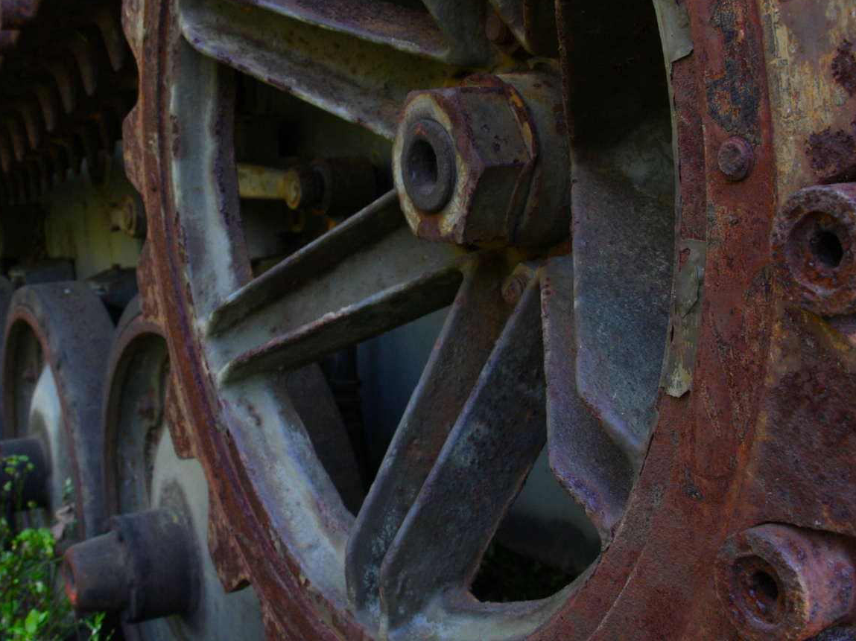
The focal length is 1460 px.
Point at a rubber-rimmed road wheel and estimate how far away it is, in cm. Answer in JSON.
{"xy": [59, 397], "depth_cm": 213.3}
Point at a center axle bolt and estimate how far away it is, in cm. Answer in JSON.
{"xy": [486, 161], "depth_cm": 106.4}
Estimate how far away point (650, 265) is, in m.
1.004
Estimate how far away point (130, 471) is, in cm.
199.0
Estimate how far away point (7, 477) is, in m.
2.292
